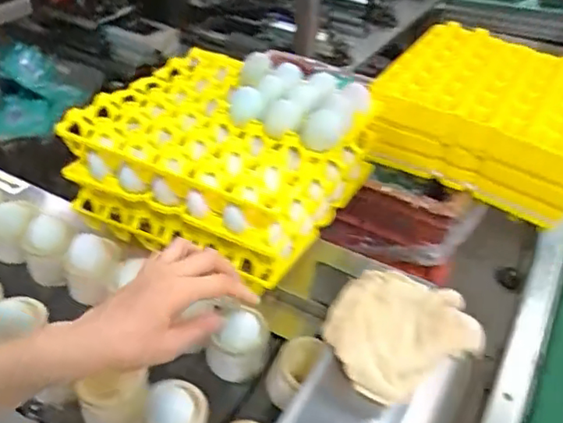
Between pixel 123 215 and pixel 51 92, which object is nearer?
pixel 123 215

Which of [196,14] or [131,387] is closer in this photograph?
[131,387]

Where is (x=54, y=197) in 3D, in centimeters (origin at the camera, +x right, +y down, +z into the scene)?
(-32.1, -2.0, 81.9)

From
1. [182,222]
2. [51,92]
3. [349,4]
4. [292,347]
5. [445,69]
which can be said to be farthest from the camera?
[349,4]

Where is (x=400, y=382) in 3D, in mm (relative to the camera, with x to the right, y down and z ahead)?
(98, 141, 479)

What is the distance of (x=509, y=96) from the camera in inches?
32.09

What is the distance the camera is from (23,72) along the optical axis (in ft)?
5.839

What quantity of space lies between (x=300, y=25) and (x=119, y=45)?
0.546 metres

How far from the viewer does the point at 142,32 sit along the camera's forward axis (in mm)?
1732

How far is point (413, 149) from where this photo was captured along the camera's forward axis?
0.812 meters

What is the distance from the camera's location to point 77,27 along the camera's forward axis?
1742 millimetres

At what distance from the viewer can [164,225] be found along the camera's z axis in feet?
2.312

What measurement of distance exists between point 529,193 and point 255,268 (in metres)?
0.371

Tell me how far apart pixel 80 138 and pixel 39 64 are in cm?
128.8

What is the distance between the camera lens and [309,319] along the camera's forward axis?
2.210 feet

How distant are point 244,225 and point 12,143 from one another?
1.193 metres

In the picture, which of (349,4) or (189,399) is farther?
(349,4)

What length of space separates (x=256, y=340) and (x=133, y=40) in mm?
1380

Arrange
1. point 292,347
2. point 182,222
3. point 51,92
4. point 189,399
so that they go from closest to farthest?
point 189,399 < point 292,347 < point 182,222 < point 51,92

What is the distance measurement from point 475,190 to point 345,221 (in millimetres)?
189

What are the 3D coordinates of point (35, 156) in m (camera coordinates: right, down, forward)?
(-0.669, -0.150, 1.580)

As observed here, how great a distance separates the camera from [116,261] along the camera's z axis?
63.3cm

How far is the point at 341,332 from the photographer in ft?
1.660
